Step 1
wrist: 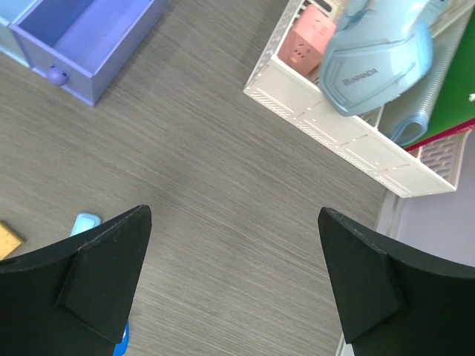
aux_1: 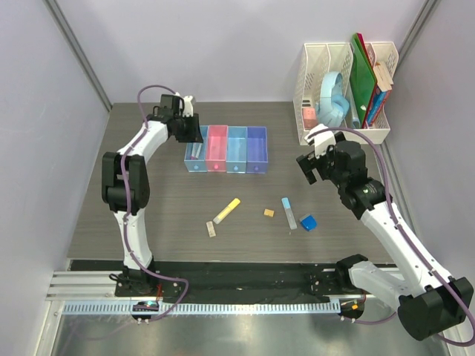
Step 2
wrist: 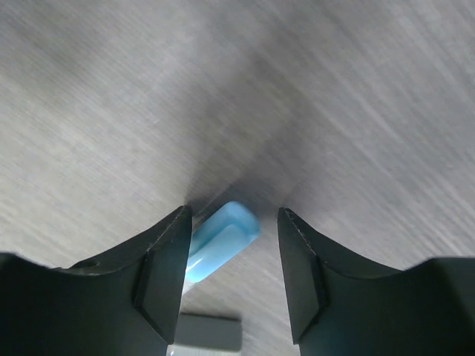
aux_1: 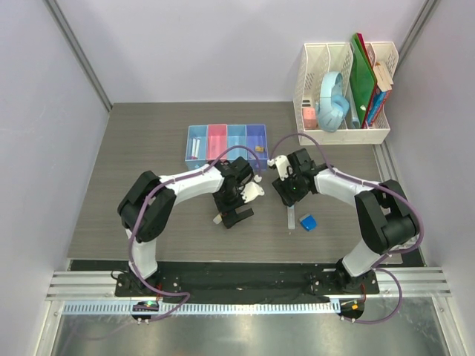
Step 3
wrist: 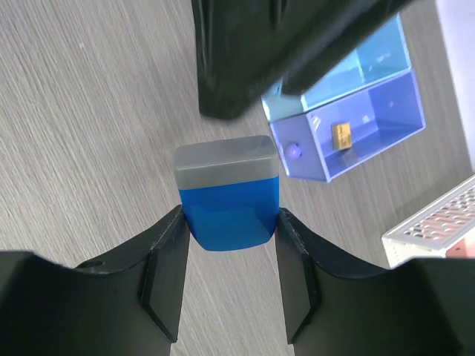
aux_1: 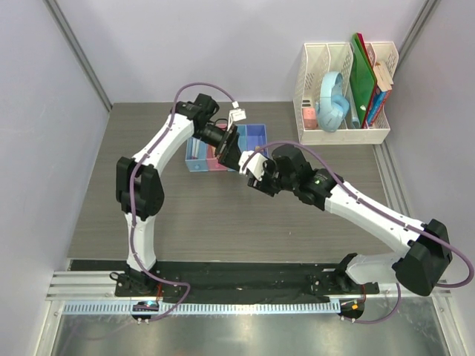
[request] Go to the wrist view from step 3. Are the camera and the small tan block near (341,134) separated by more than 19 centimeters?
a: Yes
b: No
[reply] a
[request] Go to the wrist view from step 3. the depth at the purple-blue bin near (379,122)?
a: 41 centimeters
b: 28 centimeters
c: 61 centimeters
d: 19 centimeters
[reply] a
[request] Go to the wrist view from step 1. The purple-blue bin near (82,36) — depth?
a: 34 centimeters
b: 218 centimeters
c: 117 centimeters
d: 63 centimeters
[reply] a
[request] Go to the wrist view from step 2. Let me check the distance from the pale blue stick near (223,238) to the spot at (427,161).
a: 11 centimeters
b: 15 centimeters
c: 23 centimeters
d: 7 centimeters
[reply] a
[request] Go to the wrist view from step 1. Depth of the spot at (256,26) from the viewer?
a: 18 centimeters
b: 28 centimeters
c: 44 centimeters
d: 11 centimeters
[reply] c
